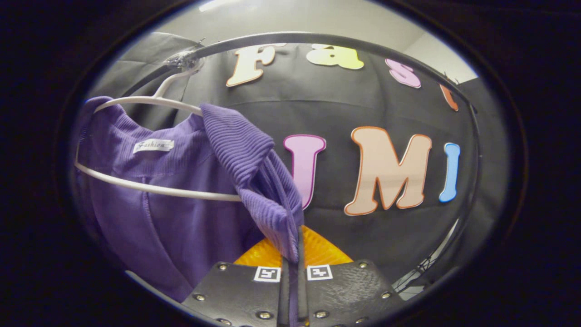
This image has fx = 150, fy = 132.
> Could you check if the orange hamper at (317, 250) is closer to the camera than 2 inches? True or false?
false
> Quick check: how far is pixel (203, 80) from the sweater at (181, 181)? Answer in a sentence.
distance from pixel (203, 80) to the sweater at (181, 181) is roughly 27.1 inches
> Please estimate how far the orange hamper at (317, 250) lies from pixel (411, 183). Answer in a sentence.
The real-world distance between the orange hamper at (317, 250) and pixel (411, 183) is approximately 19.2 inches.
> What's the 3D distance pixel (311, 252) to pixel (401, 138)? Answer in a sentence.
The distance of pixel (311, 252) from pixel (401, 138) is about 19.3 inches.
> Which of these is closer to the viewer: the sweater at (181, 181) or pixel (411, 183)? Answer in a sentence.
Checking the sweater at (181, 181) against pixel (411, 183), the one with less depth is the sweater at (181, 181).
> Camera distance of pixel (311, 252)? Answer in a sentence.
Pixel (311, 252) is at a depth of 3.5 inches.
